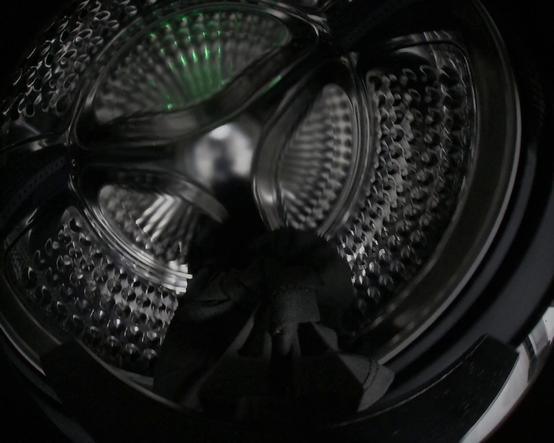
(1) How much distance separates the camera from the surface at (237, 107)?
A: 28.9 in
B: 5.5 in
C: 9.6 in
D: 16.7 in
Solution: B
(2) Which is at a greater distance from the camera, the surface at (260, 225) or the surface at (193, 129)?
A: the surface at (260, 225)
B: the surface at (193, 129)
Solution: A
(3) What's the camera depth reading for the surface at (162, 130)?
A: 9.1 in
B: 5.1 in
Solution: B
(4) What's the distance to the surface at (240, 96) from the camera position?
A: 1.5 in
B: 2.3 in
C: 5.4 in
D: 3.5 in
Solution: C
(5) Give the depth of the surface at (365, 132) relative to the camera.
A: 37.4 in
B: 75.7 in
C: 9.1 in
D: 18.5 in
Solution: C
